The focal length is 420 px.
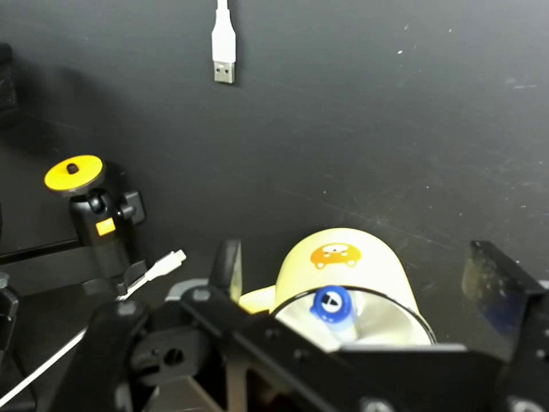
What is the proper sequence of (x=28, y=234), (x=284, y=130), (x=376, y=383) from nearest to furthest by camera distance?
(x=376, y=383)
(x=284, y=130)
(x=28, y=234)

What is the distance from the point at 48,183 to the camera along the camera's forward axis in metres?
0.25

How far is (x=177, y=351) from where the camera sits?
0.11 m

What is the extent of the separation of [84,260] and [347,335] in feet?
0.59

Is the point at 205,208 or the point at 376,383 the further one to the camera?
the point at 205,208

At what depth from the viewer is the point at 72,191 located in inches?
9.58

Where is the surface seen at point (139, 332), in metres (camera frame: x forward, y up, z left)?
(0.100, -0.030, 0.032)

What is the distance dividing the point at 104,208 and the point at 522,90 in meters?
0.26

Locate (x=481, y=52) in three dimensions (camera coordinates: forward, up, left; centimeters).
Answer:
(23.7, 8.7, -11.7)

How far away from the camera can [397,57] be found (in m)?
0.24

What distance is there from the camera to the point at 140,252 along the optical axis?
0.31 metres

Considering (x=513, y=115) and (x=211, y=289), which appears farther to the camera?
(x=513, y=115)

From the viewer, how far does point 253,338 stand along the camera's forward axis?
0.294 ft

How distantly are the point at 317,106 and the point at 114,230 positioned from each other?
0.15m

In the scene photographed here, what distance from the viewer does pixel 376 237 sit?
0.28 m

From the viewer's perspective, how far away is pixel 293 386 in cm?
7.7

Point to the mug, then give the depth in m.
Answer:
(375, 261), 0.237 m

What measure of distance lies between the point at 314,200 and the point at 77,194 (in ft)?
0.48
